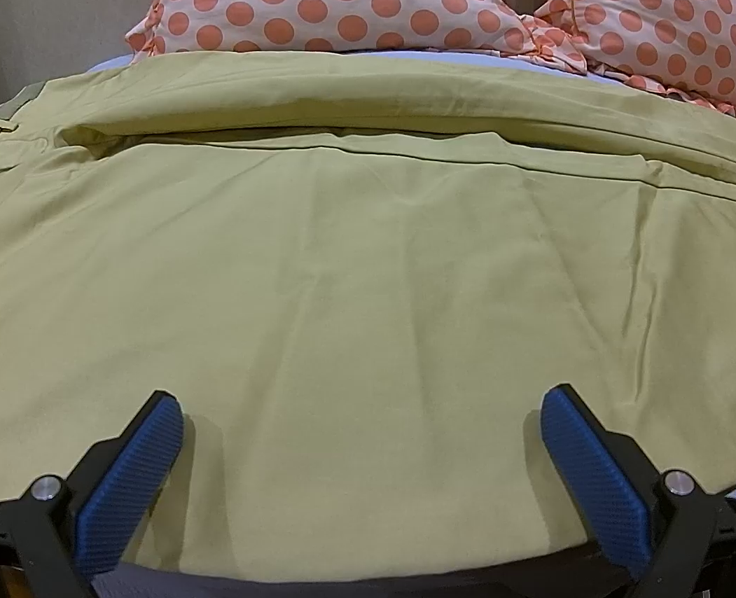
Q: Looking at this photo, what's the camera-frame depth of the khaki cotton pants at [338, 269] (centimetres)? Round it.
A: 15 centimeters
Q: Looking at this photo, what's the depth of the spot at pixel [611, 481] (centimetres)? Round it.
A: 7 centimeters
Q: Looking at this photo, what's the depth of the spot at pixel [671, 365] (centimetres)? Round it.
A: 12 centimeters
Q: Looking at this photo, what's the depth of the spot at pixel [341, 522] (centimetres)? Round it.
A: 9 centimeters
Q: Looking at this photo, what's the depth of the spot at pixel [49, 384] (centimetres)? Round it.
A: 11 centimeters
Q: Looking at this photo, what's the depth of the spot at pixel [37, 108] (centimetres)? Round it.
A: 31 centimeters
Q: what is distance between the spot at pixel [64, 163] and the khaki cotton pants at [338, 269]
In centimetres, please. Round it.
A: 20 centimeters
